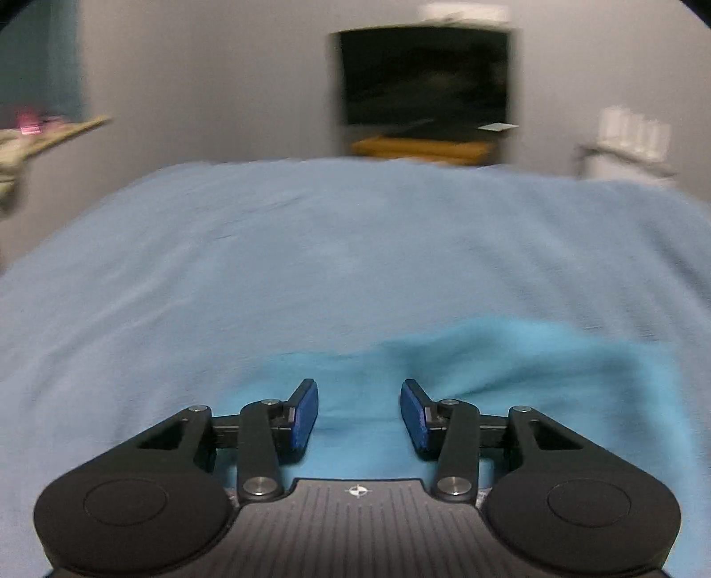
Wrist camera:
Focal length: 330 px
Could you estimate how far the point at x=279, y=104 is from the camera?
1425 mm
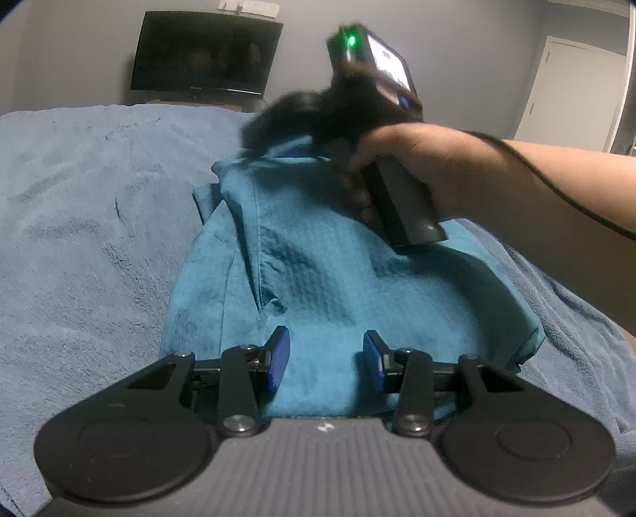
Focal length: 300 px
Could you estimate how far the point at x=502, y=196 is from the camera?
162 mm
